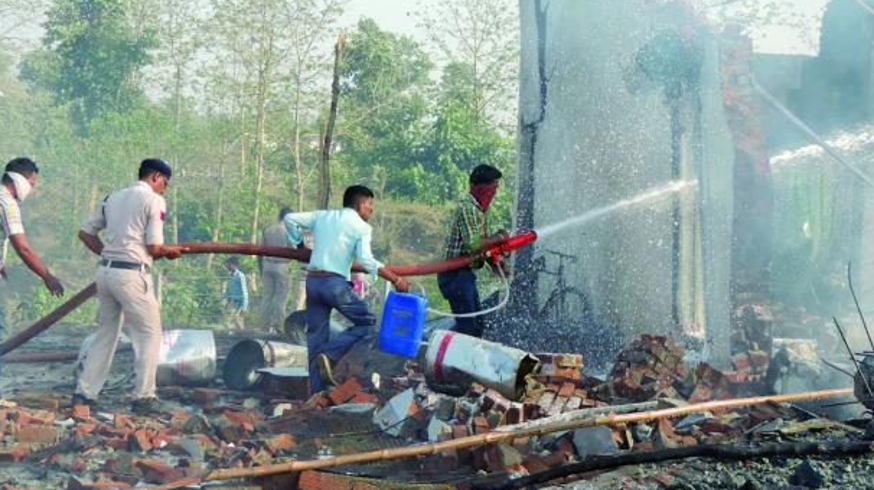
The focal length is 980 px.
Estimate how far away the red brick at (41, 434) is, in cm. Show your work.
Edge pixels: (16, 433), (60, 436)
Real size: about 26.4 cm
Size in the image = sqrt((60 - 16)^2 + (436 - 433)^2) = 44 px
Distance = focal length * real size / size in the image = 980 * 26.4 / 44 = 588.0 cm
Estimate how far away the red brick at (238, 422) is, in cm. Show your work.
Edge pixels: (221, 417), (255, 422)
Real size: about 22.0 cm
Size in the image = sqrt((255 - 221)^2 + (422 - 417)^2) = 34 px
Distance = focal length * real size / size in the image = 980 * 22.0 / 34 = 634.1 cm
